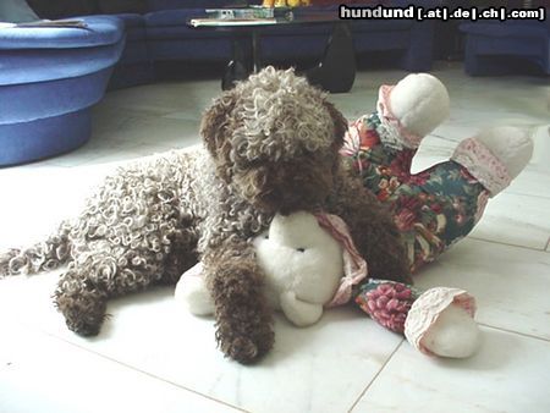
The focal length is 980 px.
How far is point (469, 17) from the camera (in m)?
4.232
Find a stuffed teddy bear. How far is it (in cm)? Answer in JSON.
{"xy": [413, 213], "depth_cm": 188.5}
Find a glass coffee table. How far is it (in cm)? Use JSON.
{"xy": [251, 49], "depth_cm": 411.4}
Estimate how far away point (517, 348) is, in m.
1.683
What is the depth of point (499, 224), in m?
2.182
